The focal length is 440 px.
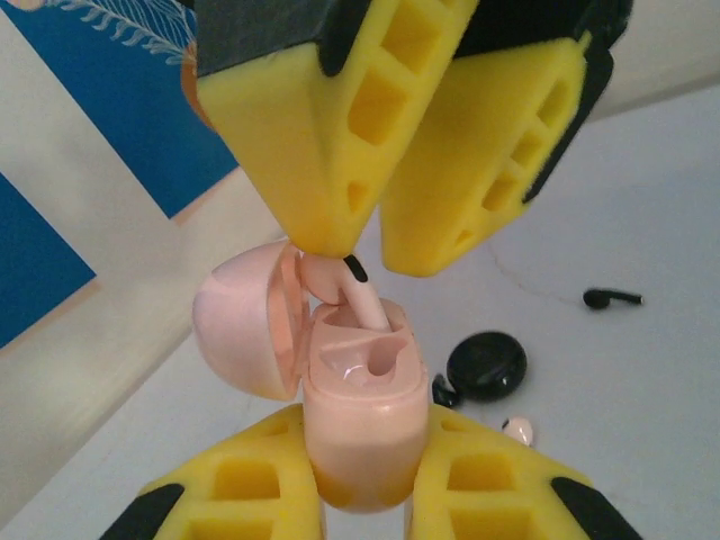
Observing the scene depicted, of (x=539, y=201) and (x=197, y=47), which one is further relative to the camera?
(x=539, y=201)

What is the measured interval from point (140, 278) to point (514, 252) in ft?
1.545

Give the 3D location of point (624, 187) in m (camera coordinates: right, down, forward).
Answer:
(0.226, -0.069, 0.375)

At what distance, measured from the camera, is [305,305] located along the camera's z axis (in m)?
0.090

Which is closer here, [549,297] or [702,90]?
[549,297]

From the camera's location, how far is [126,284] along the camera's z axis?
0.567 meters

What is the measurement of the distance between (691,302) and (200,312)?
0.281 meters

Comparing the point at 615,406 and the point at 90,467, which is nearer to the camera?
the point at 615,406

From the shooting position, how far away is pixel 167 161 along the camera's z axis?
0.634 m

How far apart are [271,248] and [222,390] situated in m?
0.382

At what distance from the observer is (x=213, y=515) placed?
0.057 meters

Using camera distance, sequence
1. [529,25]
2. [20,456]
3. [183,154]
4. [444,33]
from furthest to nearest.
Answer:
[183,154]
[20,456]
[529,25]
[444,33]

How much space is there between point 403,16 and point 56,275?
0.574 metres

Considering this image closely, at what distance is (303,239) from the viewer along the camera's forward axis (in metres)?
0.085

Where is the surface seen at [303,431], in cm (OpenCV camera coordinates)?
(-1.0, 2.8, 7.7)

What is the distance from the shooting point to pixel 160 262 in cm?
60.5

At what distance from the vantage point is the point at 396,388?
66 millimetres

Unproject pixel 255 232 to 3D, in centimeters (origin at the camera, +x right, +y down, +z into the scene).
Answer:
(-17.4, -5.8, 73.4)

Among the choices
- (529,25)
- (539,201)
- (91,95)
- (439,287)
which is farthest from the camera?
(91,95)

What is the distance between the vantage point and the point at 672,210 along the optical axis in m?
0.321

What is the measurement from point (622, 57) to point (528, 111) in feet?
1.754

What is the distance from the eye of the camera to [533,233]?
15.21 inches

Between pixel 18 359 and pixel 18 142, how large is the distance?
245 mm
